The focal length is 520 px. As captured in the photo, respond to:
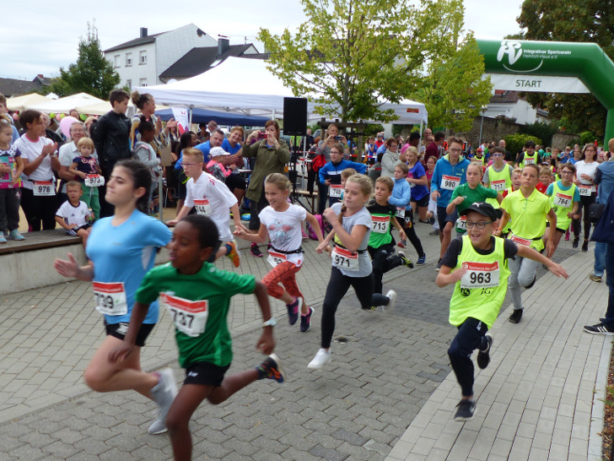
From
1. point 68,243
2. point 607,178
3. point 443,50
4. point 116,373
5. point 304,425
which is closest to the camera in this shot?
point 116,373

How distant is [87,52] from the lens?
39.1 m

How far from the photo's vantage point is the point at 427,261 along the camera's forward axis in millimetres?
9916

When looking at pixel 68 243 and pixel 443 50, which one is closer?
pixel 68 243

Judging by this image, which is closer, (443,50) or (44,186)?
(44,186)

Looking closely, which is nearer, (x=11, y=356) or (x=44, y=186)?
(x=11, y=356)

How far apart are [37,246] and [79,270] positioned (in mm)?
4342

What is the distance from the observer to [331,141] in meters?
11.1

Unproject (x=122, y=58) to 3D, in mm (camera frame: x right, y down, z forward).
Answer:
(-23472, -21867, 65906)

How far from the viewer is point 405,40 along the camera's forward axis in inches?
549

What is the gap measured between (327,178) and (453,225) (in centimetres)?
279

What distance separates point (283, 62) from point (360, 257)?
10.0 metres

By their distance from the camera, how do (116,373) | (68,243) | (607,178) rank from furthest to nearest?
(607,178) > (68,243) > (116,373)

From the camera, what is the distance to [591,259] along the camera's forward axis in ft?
35.1

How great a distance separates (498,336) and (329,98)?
9.69 meters

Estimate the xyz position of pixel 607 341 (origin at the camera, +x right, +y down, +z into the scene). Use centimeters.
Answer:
(340, 126, 595)

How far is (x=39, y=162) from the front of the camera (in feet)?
24.1

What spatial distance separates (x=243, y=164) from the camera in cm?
1211

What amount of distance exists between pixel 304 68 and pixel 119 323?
11.5 m

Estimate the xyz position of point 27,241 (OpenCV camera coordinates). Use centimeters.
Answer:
(-385, 14, 712)

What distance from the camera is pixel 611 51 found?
28.2 meters

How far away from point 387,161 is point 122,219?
29.5 ft

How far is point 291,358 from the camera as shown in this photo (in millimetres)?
5138
